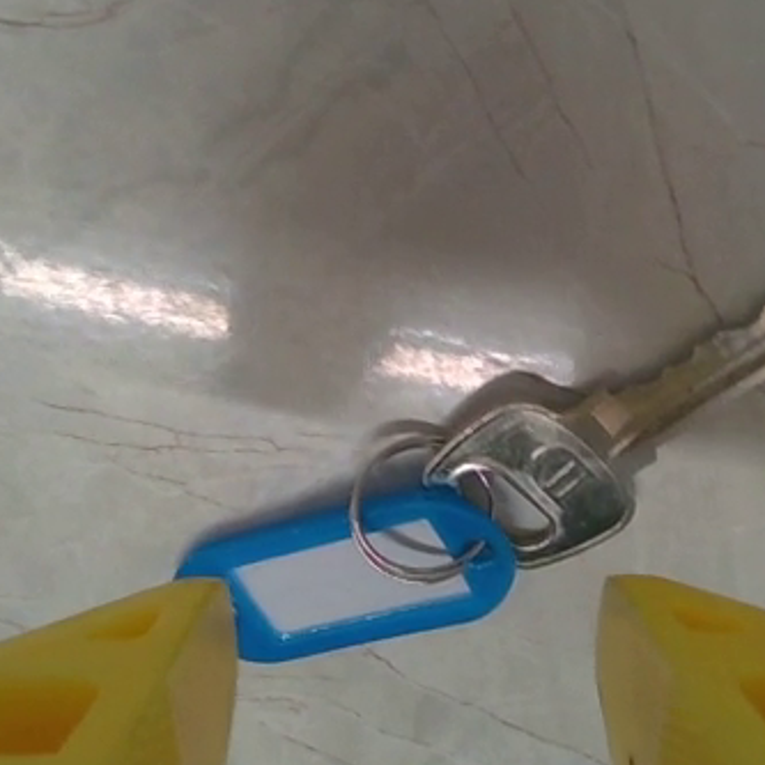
Q1. Suppose an object were set at the exact midpoint of the blue plastic tag at pixel column 341, row 584 and the keys at pixel column 559, row 469. Would it show up left of the blue plastic tag at pixel column 341, row 584 in the image?
A1. No

Q2. The arm nudges the keys at pixel column 559, row 469 directly toward the blue plastic tag at pixel column 341, row 584. In which image direction does the keys at pixel column 559, row 469 move, left or right?
A2. Left

